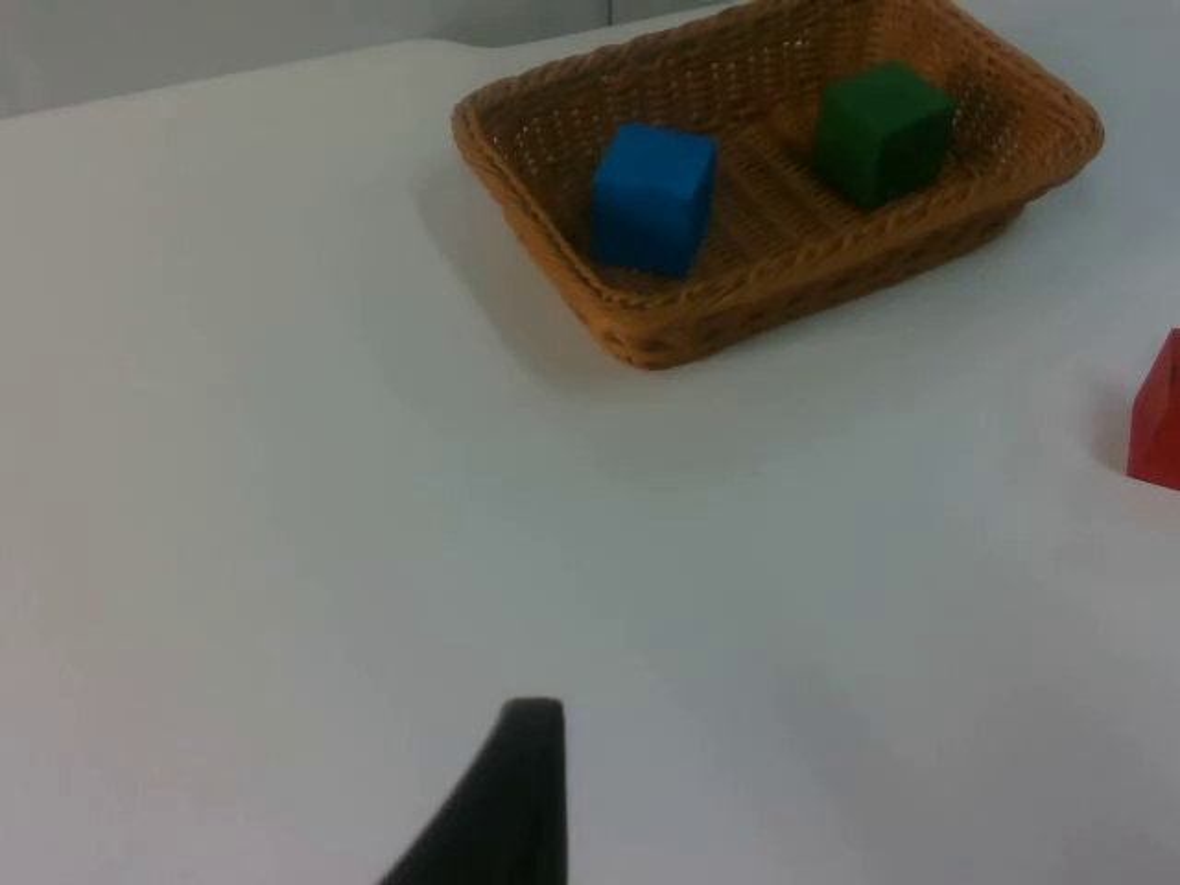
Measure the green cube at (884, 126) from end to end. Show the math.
Actual size ≈ 7.9 cm
Edge pixels: (870, 208), (896, 60)
Size in the image = sqrt((896 - 870)^2 + (208 - 60)^2) = 150 px
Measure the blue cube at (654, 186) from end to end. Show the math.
Actual size ≈ 6.8 cm
Edge pixels: (638, 268), (665, 130)
Size in the image = sqrt((665 - 638)^2 + (268 - 130)^2) = 141 px
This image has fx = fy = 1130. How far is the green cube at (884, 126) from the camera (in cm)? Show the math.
Depth = focal length * actual size / size in the image = 1130 * 7.9 / 150 = 59.5 cm
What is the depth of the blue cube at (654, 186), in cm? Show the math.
Depth = focal length * actual size / size in the image = 1130 * 6.8 / 141 = 54.5 cm
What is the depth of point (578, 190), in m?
0.62
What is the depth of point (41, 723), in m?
0.42
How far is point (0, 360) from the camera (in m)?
0.55
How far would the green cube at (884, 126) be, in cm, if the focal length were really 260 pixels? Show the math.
Depth = focal length * actual size / size in the image = 260 * 7.9 / 150 = 13.7 cm
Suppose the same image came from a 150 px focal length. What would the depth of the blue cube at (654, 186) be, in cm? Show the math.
Depth = focal length * actual size / size in the image = 150 * 6.8 / 141 = 7.2 cm
